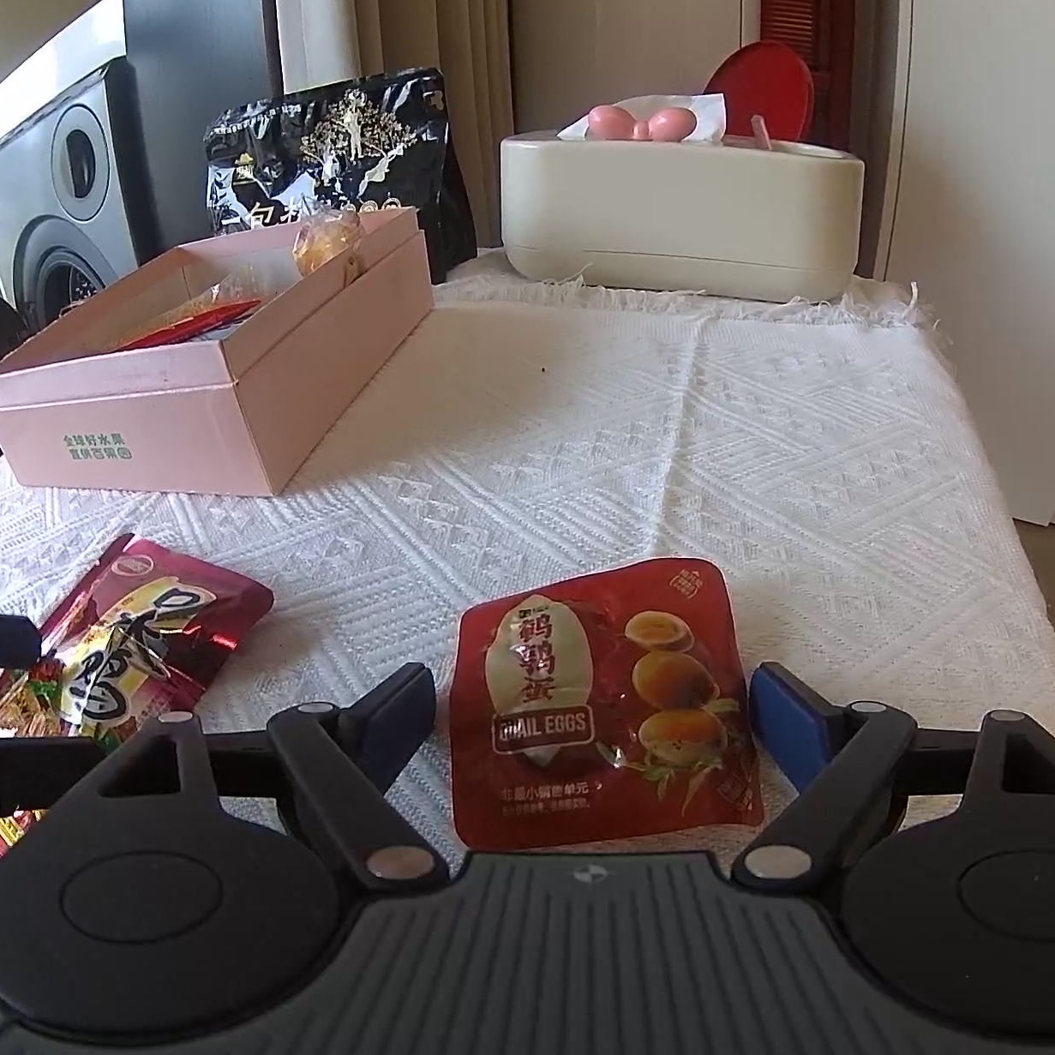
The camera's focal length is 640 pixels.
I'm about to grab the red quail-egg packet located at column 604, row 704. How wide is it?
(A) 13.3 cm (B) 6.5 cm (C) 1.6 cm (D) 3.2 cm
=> B
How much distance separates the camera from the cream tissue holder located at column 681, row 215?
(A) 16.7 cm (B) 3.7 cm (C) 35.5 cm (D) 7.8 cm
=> C
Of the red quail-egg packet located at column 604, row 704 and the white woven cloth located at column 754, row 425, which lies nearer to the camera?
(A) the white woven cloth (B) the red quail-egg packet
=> B
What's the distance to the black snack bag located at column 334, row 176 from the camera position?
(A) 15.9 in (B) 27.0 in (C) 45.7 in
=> A
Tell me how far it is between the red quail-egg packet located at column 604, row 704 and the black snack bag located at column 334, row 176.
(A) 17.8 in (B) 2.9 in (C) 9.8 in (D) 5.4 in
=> A
